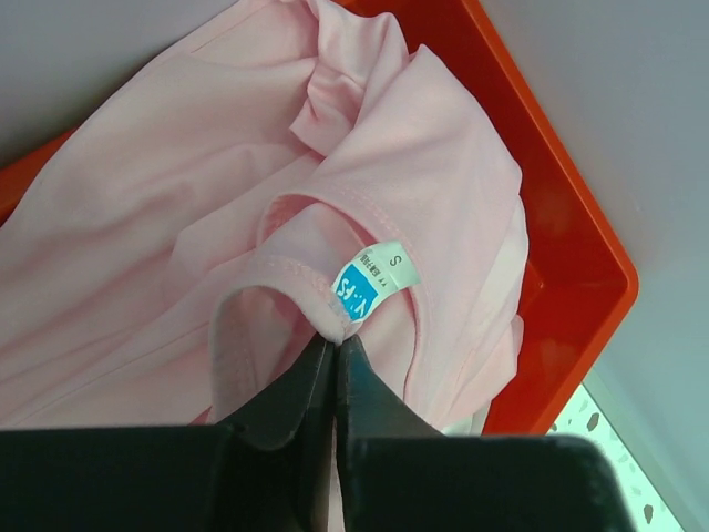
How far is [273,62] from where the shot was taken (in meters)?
0.216

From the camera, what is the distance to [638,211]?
28.9 centimetres

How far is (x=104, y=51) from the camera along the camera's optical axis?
16.6 cm

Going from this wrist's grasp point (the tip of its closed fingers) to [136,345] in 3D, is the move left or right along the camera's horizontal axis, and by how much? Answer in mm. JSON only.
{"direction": "left", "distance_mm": 88}

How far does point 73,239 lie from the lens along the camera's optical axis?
182 mm

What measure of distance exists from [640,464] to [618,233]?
0.276m

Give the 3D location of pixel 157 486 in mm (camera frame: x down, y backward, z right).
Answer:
(15, -31, -15)

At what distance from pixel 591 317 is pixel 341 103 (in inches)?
9.39

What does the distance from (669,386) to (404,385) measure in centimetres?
34.1

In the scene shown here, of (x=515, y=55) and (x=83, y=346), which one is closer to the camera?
(x=83, y=346)

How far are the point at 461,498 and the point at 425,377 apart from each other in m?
0.144

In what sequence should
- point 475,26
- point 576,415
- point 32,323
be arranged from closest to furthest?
1. point 32,323
2. point 475,26
3. point 576,415

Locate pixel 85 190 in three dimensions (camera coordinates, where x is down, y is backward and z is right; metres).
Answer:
(-0.034, -0.180, -0.116)

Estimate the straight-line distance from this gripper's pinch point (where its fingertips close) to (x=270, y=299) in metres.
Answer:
0.027

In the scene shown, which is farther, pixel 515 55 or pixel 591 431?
pixel 591 431

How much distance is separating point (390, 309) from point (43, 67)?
0.488ft

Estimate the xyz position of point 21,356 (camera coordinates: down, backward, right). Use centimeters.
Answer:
(3.6, -18.0, -14.3)

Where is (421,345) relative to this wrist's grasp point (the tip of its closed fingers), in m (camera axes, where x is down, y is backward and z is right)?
(0.004, -0.014, 0.031)

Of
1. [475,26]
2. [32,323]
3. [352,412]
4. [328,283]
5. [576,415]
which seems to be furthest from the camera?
[576,415]

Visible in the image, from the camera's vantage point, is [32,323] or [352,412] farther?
[32,323]

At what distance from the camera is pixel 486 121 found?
21.9cm

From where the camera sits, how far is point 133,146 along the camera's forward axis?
189 mm

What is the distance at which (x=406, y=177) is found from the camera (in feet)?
0.580

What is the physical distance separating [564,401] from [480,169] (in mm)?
176

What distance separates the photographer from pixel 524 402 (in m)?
0.293

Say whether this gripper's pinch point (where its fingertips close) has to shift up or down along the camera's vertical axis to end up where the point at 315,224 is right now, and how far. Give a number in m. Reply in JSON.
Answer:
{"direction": "up", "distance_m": 0.041}

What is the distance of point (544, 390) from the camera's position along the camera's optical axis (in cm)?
29.1
